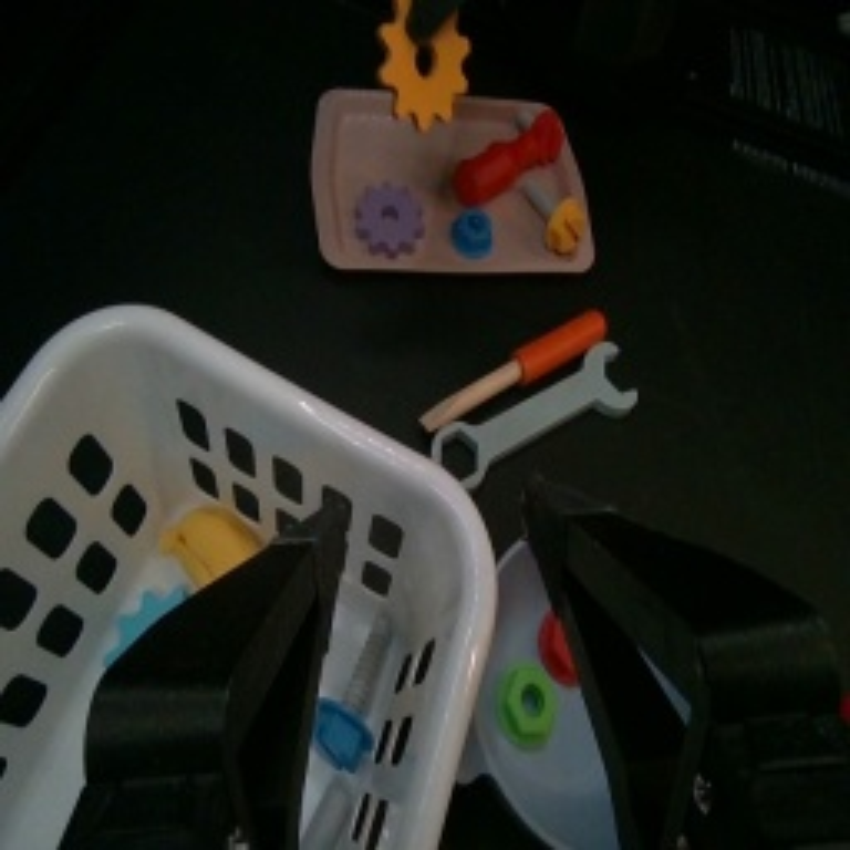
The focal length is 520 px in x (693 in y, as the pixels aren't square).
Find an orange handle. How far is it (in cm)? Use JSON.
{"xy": [532, 373], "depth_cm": 33.0}
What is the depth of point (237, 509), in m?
0.274
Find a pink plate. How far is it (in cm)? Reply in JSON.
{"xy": [353, 151], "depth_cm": 39.5}
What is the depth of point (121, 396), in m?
0.224
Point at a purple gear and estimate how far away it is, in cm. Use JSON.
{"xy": [386, 220], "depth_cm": 36.8}
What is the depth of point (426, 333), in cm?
34.8
